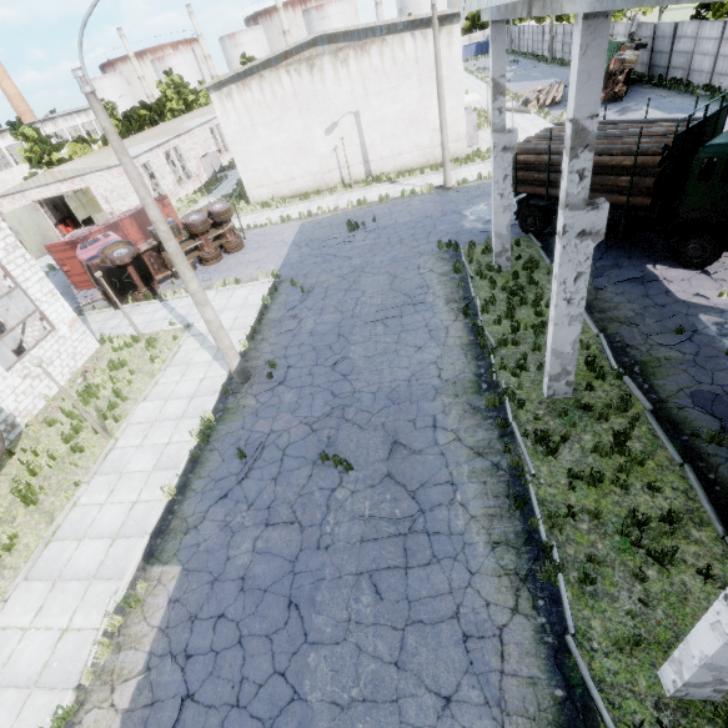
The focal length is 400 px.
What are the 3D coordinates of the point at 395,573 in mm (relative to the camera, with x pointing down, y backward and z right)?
(4118, -7870, 602)

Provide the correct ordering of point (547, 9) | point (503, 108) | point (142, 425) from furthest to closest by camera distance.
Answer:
point (142, 425) → point (503, 108) → point (547, 9)

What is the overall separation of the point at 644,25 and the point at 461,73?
2180 cm

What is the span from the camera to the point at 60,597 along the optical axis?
8943 millimetres

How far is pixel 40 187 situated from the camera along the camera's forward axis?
106ft

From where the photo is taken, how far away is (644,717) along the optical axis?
5.72 meters

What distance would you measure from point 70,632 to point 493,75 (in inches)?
695

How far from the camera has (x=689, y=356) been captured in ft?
34.5

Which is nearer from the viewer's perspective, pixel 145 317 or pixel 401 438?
pixel 401 438

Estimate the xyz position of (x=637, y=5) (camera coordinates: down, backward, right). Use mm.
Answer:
(-3539, -4017, 2694)

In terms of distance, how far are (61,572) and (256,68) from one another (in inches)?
1135

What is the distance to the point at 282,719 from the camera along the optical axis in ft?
21.3

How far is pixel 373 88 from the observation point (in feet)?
84.7

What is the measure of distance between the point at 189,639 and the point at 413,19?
30.8m

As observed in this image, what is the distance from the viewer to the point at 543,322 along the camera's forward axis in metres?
12.3

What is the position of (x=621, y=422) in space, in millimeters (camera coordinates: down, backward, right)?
(1358, -9422, 5939)

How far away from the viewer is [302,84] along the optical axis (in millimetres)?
25853

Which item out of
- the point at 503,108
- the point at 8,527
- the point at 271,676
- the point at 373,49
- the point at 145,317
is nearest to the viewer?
the point at 271,676

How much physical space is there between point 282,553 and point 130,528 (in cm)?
438

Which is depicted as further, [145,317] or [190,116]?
[190,116]

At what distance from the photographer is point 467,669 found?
21.3 ft

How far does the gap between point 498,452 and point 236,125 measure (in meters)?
28.6
